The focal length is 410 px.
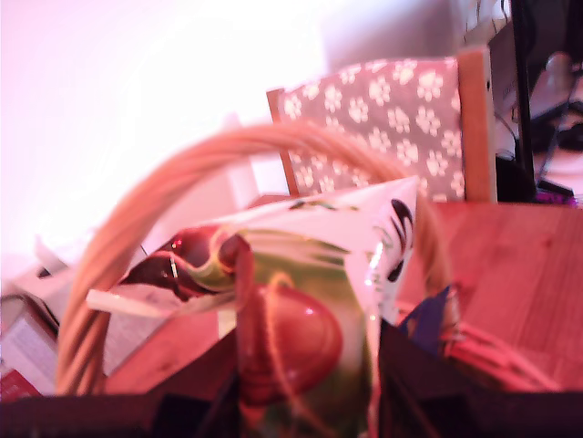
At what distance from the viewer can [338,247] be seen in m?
0.099

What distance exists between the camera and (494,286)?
0.336 meters

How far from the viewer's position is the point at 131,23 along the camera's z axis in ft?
1.738

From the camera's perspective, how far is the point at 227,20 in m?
0.643

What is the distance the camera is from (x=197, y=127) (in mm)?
623

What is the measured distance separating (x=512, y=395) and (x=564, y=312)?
292 millimetres

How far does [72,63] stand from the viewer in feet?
1.594

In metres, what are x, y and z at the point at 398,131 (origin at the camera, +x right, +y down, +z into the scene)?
(0.138, -0.126, 0.567)

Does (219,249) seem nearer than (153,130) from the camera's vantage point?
Yes

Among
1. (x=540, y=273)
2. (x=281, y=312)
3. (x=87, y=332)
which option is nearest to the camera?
(x=281, y=312)

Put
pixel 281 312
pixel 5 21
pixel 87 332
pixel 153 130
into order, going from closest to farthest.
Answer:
1. pixel 281 312
2. pixel 87 332
3. pixel 5 21
4. pixel 153 130

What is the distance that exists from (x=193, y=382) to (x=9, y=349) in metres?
0.399

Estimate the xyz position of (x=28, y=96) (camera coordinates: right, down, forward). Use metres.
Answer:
(-0.297, -0.141, 0.455)

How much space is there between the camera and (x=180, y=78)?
0.593m

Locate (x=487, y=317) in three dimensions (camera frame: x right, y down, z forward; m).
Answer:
(0.145, 0.071, 0.316)

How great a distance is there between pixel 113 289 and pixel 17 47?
462 millimetres

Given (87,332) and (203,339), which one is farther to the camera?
(203,339)

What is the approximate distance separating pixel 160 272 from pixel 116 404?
5.9cm

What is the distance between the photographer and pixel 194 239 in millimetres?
111

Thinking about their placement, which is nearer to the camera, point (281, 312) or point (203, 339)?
point (281, 312)

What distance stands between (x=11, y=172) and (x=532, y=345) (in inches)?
20.57

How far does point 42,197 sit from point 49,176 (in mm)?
26

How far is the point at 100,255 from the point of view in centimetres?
11.2
